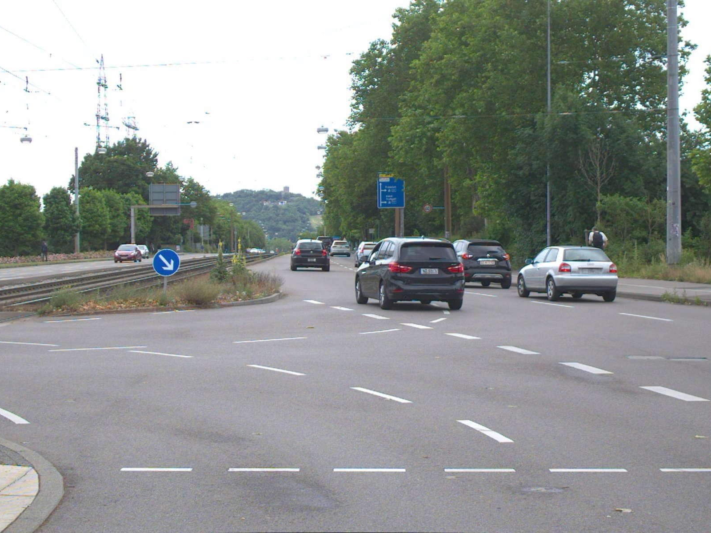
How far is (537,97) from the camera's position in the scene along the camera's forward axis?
219ft

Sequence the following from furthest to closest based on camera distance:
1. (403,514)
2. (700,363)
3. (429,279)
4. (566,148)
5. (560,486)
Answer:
(566,148) > (429,279) > (700,363) > (560,486) > (403,514)

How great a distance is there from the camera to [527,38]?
216 feet

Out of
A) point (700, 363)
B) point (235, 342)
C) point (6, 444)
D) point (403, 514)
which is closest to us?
point (403, 514)

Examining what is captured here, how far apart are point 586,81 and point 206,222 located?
35992 millimetres

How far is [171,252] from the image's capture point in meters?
33.1

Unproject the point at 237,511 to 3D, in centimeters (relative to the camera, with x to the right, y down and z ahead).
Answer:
(-69, 143, 892)

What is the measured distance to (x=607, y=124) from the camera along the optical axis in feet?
205

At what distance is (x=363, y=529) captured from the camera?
841cm

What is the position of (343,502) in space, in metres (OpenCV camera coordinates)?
(-0.07, 1.43, 9.26)

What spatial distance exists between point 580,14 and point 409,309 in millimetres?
36147

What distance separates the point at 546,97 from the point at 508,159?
14.5 feet

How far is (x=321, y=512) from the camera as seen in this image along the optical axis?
8.91m

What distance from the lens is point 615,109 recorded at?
62533 mm

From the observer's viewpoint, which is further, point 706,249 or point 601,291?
point 706,249

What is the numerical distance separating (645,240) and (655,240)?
1.45 feet

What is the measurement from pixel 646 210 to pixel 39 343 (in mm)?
38730

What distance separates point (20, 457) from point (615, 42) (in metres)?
58.2

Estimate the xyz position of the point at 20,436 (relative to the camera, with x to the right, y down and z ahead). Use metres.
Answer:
(-2.65, 1.34, 11.99)

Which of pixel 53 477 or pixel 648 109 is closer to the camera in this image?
pixel 53 477

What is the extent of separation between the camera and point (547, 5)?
67.6 metres

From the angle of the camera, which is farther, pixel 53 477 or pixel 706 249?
pixel 706 249

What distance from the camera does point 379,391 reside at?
1599 cm
